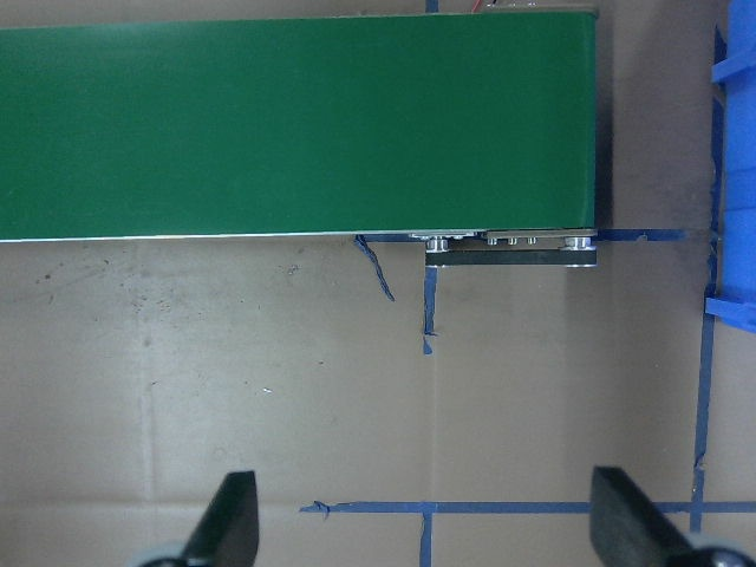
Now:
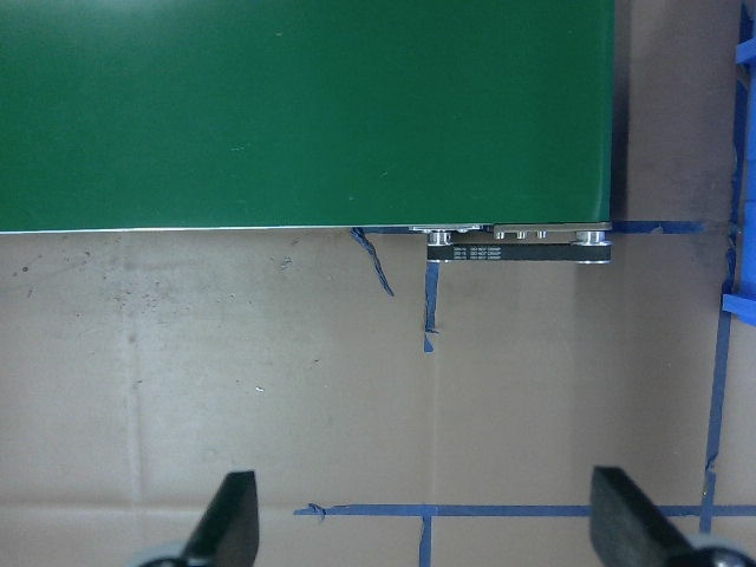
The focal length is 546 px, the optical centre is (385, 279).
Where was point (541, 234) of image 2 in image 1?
[531, 240]
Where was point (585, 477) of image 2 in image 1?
[583, 476]
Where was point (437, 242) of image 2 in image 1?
[435, 249]
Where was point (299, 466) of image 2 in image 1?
[304, 464]
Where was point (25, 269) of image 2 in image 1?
[47, 277]
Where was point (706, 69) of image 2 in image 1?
[684, 87]
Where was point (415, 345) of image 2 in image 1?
[415, 347]
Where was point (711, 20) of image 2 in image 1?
[688, 43]
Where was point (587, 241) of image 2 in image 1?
[574, 246]
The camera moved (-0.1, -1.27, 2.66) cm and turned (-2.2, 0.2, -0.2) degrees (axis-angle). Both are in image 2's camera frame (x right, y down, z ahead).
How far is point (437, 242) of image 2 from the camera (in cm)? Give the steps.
Same point in image 1: (435, 249)
Lens distortion: small
With the camera's turn undone = (435, 249) rotated by (2.2, -0.2, 0.2) degrees = (433, 228)
Disparity in y = 228 - 242 = -14 px
Pixels from centre = 228 - 279 = -51 px
Depth = (focal length * move down - pixels from centre * move ahead) / disparity = (546 * (-1.27) - (-51) * 2.66) / (-14) = (-693.42 - (-135.66)) / (-14) = -557.76 / (-14) = 39.8 cm
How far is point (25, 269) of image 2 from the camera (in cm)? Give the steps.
Same point in image 1: (47, 277)
Lens distortion: small
With the camera's turn undone = (47, 277) rotated by (2.2, -0.2, 0.2) degrees = (44, 255)
Disparity in x = 44 - 25 = 19 px
Pixels from centre = 44 - 385 = -341 px
Depth = (focal length * move right - pixels from centre * move ahead) / disparity = (546 * (-0.1) - (-341) * 2.66) / 19 = (-54.6 - (-907.06)) / 19 = 852.46 / 19 = 44.9 cm
